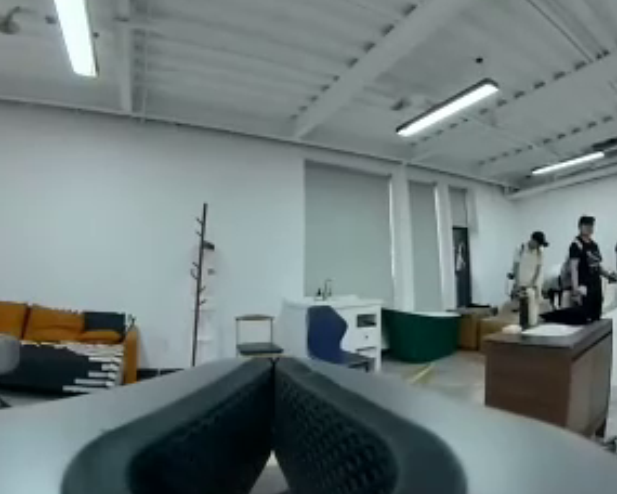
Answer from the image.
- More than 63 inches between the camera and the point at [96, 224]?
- Yes.
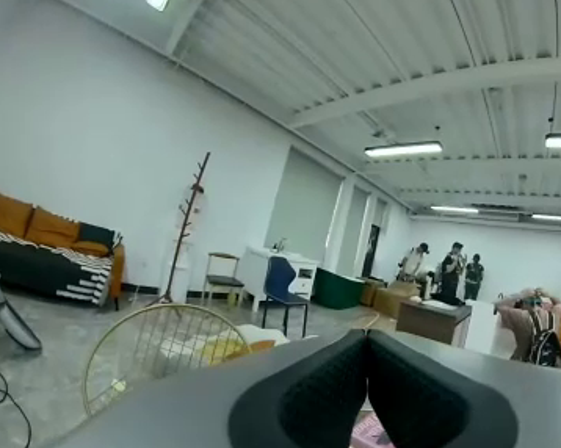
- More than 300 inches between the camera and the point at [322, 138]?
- No.
